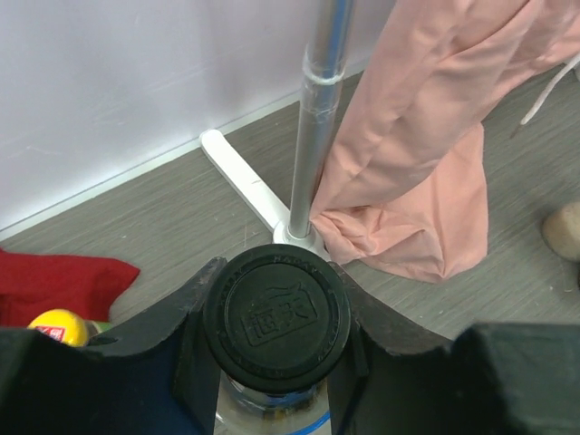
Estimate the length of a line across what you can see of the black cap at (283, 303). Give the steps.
Actual span ≈ 3.3 cm
Endpoints: (248, 386), (306, 251)
Span in pixels = √((306 − 248)² + (386 − 251)²) = 147 px
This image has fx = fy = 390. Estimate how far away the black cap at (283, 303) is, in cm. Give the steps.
Depth = focal length × actual span / span in pixels = 390 × 3.3 / 147 = 8.8 cm
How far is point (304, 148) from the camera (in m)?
0.28
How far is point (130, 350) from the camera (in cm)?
6.3
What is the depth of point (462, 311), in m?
0.41
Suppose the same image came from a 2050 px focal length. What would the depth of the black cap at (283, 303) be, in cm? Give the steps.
Depth = focal length × actual span / span in pixels = 2050 × 3.3 / 147 = 46.0 cm
